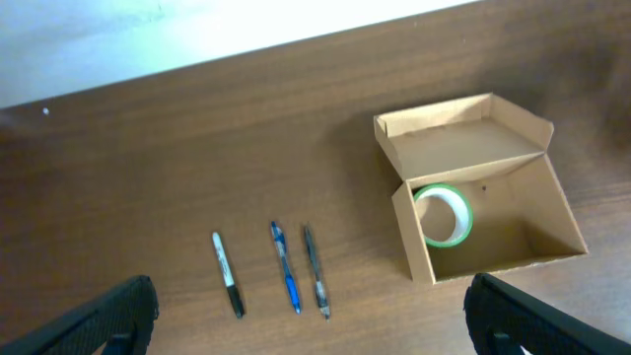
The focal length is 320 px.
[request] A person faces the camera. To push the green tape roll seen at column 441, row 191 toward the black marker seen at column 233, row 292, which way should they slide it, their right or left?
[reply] Right
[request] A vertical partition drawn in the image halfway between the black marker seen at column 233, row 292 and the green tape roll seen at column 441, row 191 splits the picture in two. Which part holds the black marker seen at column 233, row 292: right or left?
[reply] Left
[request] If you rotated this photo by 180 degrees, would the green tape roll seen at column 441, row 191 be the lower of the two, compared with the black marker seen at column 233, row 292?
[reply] Yes
